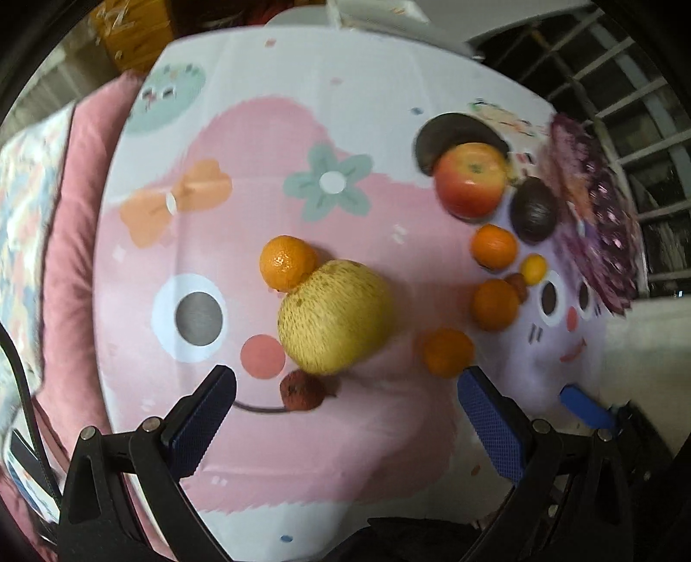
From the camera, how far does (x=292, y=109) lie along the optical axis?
20.2 cm

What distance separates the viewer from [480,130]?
20.9 cm

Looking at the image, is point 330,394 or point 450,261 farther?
point 450,261

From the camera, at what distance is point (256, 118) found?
0.641ft

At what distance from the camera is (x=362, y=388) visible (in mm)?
199

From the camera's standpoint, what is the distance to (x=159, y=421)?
0.216ft

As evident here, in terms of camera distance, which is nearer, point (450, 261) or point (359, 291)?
point (359, 291)

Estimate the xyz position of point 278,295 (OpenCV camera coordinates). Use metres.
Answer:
(-0.048, 0.002, 0.192)

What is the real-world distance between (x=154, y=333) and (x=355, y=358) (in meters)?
0.160

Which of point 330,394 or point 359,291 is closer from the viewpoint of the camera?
point 359,291

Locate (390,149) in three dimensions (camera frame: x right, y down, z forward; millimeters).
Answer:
(43, -131, 216)

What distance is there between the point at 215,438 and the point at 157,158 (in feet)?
0.822

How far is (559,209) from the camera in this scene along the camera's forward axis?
19.9cm

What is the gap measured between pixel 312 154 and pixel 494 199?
155 mm

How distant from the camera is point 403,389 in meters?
0.205

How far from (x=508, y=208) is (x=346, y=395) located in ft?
0.818

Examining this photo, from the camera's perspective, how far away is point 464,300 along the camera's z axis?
220 mm

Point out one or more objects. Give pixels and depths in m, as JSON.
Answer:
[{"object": "cartoon tablecloth", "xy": [302, 432], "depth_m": 0.188}, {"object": "orange", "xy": [286, 268], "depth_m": 0.159}, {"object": "red apple", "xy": [470, 180], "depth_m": 0.175}, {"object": "big yellow pear", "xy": [335, 318], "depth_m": 0.134}, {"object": "small red fruit", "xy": [301, 390], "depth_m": 0.166}]
